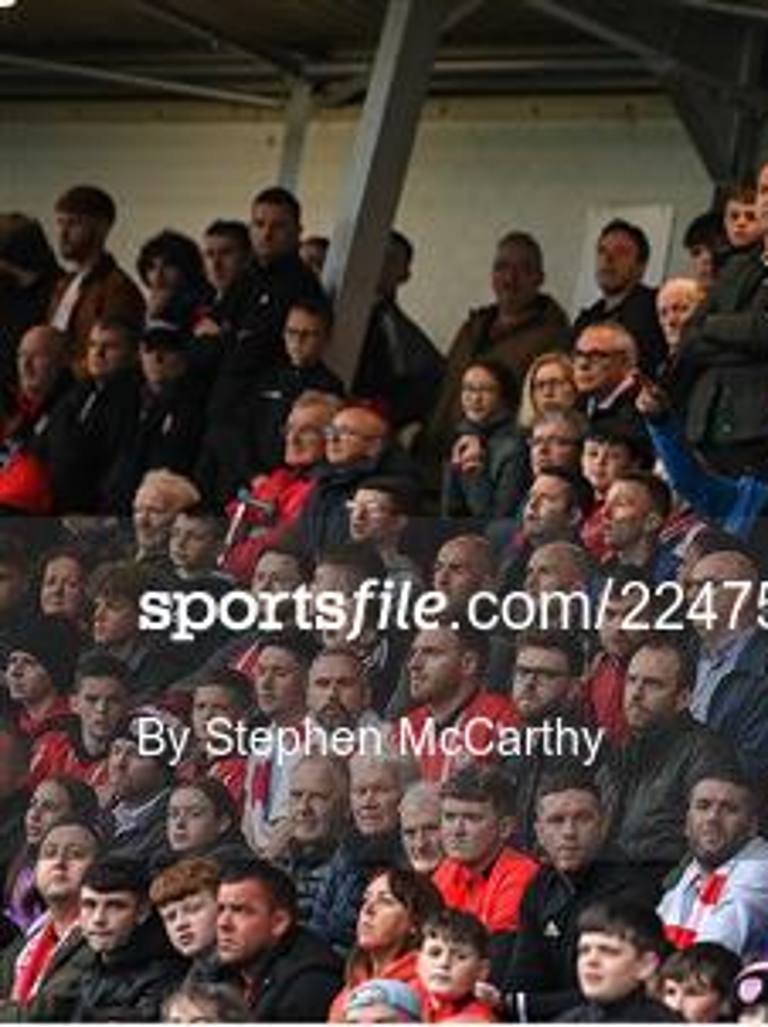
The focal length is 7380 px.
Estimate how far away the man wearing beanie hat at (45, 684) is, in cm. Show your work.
Edge pixels: (50, 617), (30, 736)
Actual span ≈ 30.6 cm
Apparent span = √((50 - 30)² + (736 - 617)²) = 121 px
Distance from the camera = focal length · actual span / apparent span = 7380 · 30.6 / 121 = 1866.3 cm
